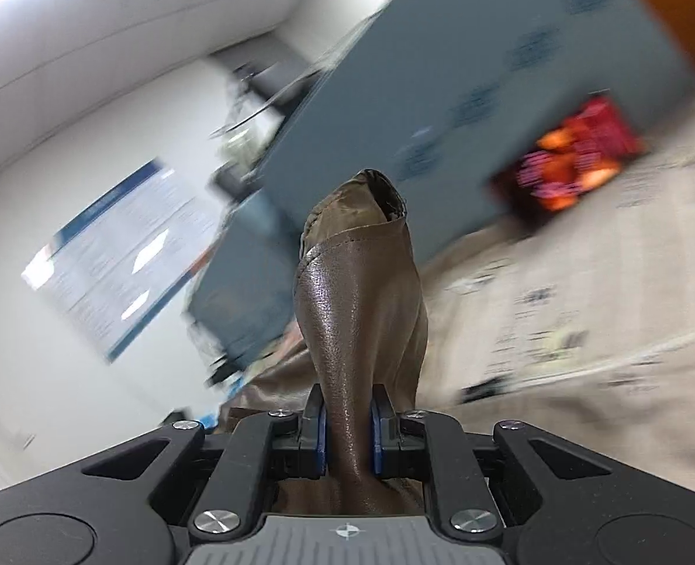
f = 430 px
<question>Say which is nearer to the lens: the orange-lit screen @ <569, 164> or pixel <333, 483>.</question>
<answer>Pixel <333, 483></answer>
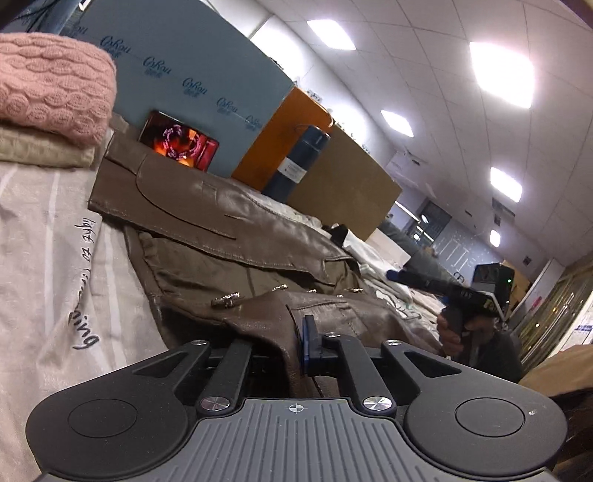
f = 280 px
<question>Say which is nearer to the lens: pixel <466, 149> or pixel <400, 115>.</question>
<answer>Pixel <466, 149></answer>
